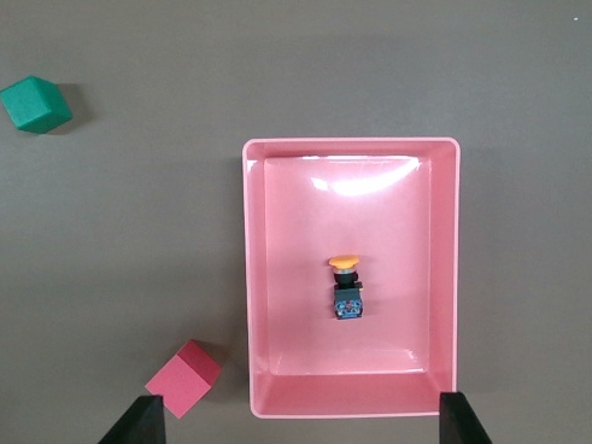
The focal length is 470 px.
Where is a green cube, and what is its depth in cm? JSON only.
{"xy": [35, 104], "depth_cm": 55.3}
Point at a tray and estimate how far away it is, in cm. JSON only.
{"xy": [306, 303], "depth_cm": 62.7}
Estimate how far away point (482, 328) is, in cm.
63.2
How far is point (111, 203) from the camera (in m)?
0.613
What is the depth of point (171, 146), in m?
0.606
